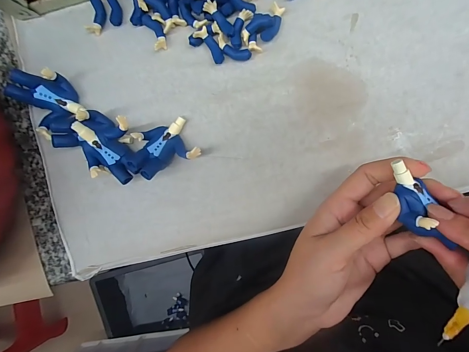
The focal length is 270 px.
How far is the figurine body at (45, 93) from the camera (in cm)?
21.9
